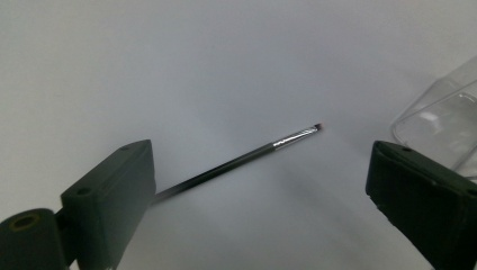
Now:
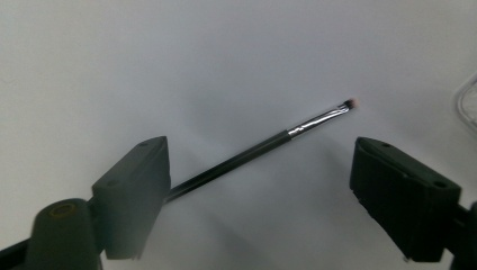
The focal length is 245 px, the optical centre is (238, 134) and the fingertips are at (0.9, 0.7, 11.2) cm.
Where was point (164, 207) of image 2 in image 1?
[149, 210]
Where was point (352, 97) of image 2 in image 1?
[320, 122]
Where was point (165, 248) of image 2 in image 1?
[153, 247]
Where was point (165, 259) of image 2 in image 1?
[151, 258]
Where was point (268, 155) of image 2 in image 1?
[256, 162]
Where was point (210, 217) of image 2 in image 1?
[201, 218]
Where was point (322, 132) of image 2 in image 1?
[298, 146]
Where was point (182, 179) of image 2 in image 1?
[171, 183]
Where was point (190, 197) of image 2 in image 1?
[178, 199]
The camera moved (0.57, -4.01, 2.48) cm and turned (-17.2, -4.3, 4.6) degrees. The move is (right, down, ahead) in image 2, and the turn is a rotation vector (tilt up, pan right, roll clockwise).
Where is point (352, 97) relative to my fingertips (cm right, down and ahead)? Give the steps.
In image 1: (320, 122)
Lens distortion: small
Corrected for the turn = (320, 122) rotated by (17.2, 4.3, -4.6) degrees = (343, 35)
Shift in y = 35 - 97 = -62 px
Pixels from centre = 35 - 134 = -99 px
Depth = (focal length * move down - pixels from centre * move ahead) / shift = (245 * (-4.01) - (-99) * 2.48) / (-62) = (-982.45 - (-245.52)) / (-62) = -736.93 / (-62) = 11.9 cm
Right of the camera = (x - centre x) * depth / focal length = (352 - 238) * 11.9 / 245 = 5.5 cm
Down from the camera = (y - centre y) * depth / focal length = (97 - 134) * 11.9 / 245 = -1.8 cm
Offset = (right, down, depth) - fingertips = (5.5, -1.8, 11.9) - (0.9, 0.7, 11.2) = (4.6, -2.5, 0.7) cm
Would closing now pinch that exact spot? no
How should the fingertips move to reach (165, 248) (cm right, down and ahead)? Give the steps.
In image 1: (153, 247)
Lens distortion: small
Corrected for the turn = (153, 247) rotated by (17.2, 4.3, -4.6) degrees = (185, 170)
Shift in y = 170 - 248 = -78 px
Pixels from centre = 170 - 134 = 36 px
Depth = (focal length * move down - pixels from centre * move ahead) / shift = (245 * (-4.01) - 36 * 2.48) / (-78) = (-982.45 - 89.28) / (-78) = -1071.73 / (-78) = 13.7 cm
Right of the camera = (x - centre x) * depth / focal length = (165 - 238) * 13.7 / 245 = -4.1 cm
Down from the camera = (y - centre y) * depth / focal length = (248 - 134) * 13.7 / 245 = 6.4 cm
Offset = (right, down, depth) - fingertips = (-4.1, 6.4, 13.7) - (0.9, 0.7, 11.2) = (-5.0, 5.7, 2.5) cm
Would closing now pinch that exact spot? no
